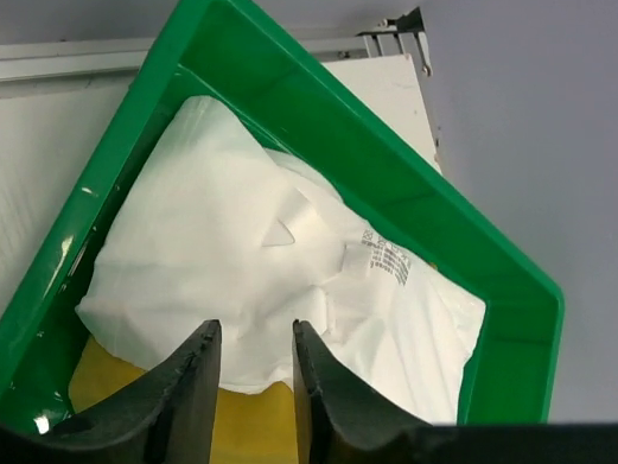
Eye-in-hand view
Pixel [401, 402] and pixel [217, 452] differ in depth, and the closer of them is pixel [217, 452].
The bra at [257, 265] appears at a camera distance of 22 cm.
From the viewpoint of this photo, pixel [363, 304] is 24 cm away.
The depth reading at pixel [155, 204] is 21 cm.
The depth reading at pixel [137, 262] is 19 cm.
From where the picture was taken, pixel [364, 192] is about 33 cm away.
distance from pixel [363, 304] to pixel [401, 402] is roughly 6 cm
